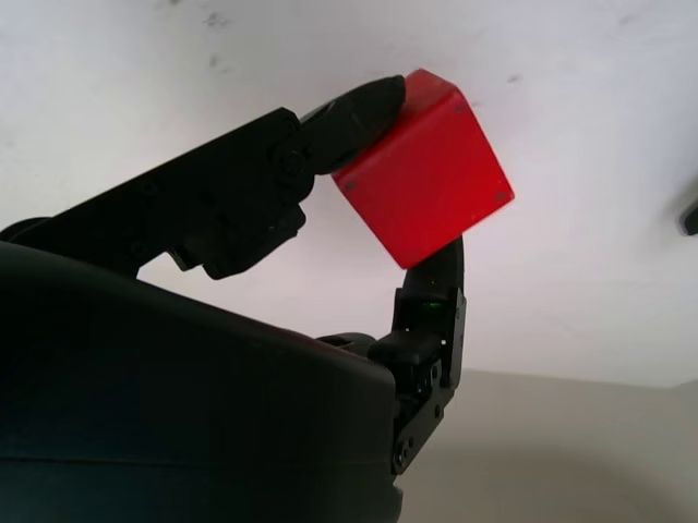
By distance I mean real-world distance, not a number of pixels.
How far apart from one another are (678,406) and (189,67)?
93.7cm

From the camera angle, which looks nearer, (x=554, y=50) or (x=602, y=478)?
(x=554, y=50)

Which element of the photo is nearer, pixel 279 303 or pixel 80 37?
pixel 80 37

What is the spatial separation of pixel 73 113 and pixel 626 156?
0.365m

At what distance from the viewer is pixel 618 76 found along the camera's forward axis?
0.785 ft

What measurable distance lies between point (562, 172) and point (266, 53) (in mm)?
216

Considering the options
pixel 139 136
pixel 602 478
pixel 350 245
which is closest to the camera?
pixel 139 136

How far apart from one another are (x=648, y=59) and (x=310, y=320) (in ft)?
1.405

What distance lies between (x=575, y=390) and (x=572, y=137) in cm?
62.8

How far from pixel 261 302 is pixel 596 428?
2.095 feet

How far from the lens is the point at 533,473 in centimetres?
72.1

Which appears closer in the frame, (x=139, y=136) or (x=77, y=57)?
(x=77, y=57)

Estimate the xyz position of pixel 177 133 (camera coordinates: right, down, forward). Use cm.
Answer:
(-11.9, -8.5, 28.1)

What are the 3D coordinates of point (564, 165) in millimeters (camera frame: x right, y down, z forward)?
(145, -69, 300)

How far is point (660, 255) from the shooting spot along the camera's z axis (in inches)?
15.63

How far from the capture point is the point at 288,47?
0.748 feet

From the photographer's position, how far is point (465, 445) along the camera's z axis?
0.722 meters

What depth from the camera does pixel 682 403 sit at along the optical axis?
2.532ft

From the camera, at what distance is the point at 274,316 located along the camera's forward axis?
53.4 cm

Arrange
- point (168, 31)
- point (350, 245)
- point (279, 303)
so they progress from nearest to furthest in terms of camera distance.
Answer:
1. point (168, 31)
2. point (350, 245)
3. point (279, 303)

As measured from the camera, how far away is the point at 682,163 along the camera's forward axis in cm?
29.6

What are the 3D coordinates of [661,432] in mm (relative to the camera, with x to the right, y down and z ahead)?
(541, 303, 757)

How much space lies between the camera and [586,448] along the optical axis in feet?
2.428
